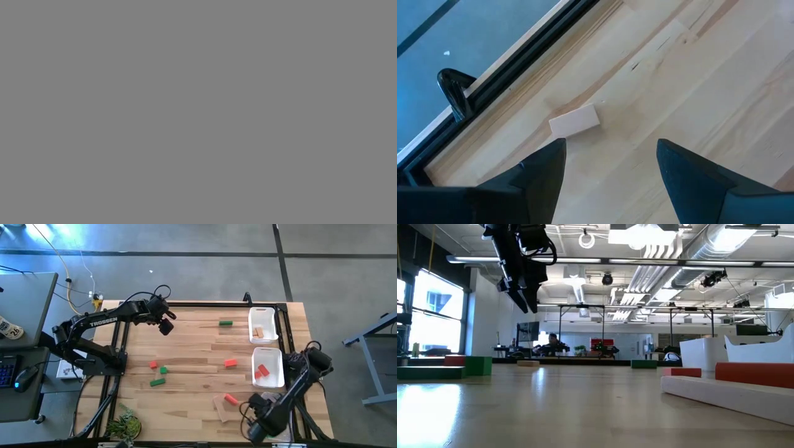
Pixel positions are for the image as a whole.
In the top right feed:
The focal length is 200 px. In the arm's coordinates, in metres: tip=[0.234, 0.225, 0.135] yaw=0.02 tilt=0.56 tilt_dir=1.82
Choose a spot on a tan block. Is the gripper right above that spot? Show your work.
Tan block: at (574, 120)
Spot straight below the gripper: (622, 151)
Error right in the picture: about -0.057 m
Error up in the picture: about 0.037 m
Picture right, in the arm's axes = (cos(yaw), sin(yaw)) = (cos(0.02), sin(0.02)) = (1.000, 0.020)
Picture up, in the arm's axes = (-sin(yaw), cos(yaw)) = (-0.020, 1.000)
Move = error right * picture right + error up * picture up = -0.057 * (1.000, 0.020) + 0.037 * (-0.020, 1.000) = (-0.058, 0.036) m
Target = tip + move = (0.234, 0.225) + (-0.058, 0.036) = (0.176, 0.261) m
Length of the move = sqrt((-0.058)^2 + 0.036^2) = 0.068 m
Lined up (within 0.02 m)? 0.068 >= 0.02, so no
